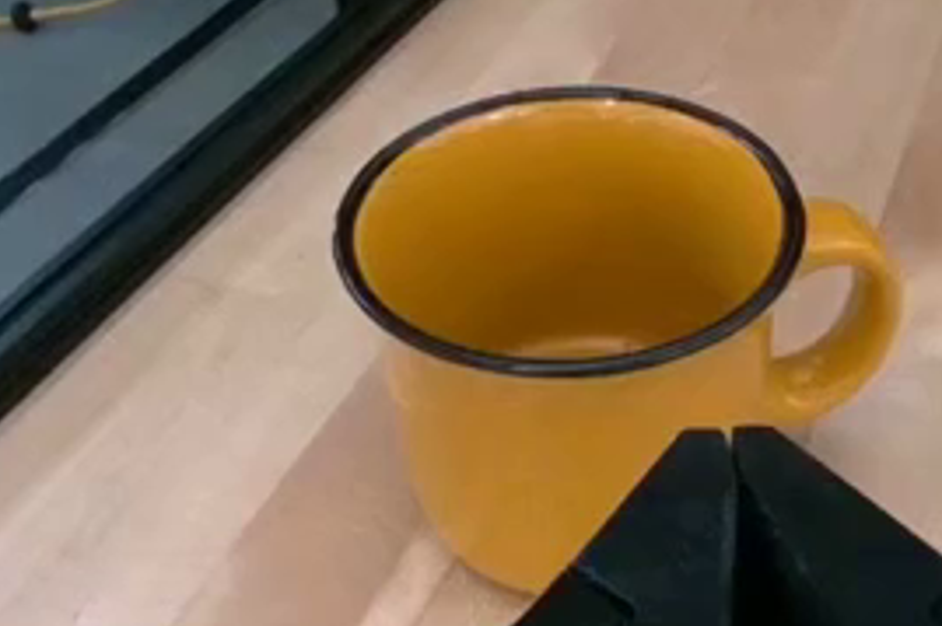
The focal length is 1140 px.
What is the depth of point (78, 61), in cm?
227.4
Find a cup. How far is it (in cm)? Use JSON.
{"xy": [583, 232], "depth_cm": 32.4}
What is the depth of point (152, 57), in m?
2.28
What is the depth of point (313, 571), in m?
0.31
